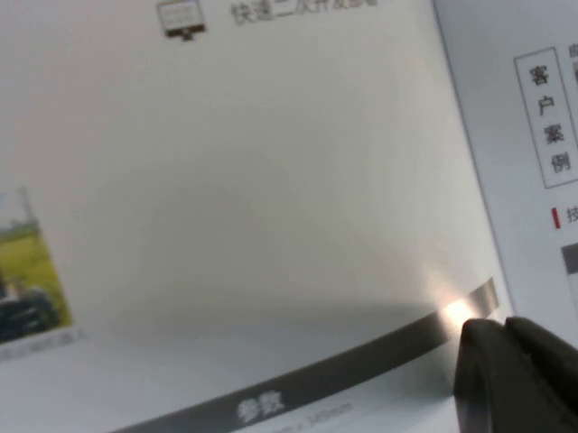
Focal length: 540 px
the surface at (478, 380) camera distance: 3.9 inches.
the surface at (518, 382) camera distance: 3.4 inches.
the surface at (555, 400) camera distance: 3.2 inches.
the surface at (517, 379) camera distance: 3.4 inches.
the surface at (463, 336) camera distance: 4.3 inches.
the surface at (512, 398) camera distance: 3.2 inches.
